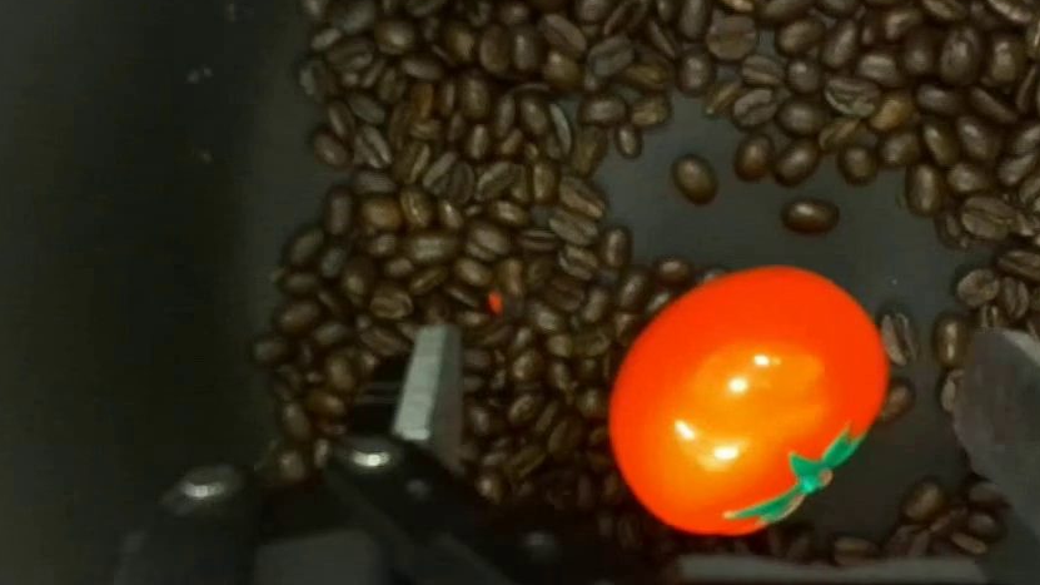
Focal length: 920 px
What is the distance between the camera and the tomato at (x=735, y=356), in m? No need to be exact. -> ~0.17 meters
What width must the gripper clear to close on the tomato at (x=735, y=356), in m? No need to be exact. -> ~0.06 meters
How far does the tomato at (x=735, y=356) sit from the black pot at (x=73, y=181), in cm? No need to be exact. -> ~13 centimeters
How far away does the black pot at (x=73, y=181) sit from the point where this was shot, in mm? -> ~168 millimeters
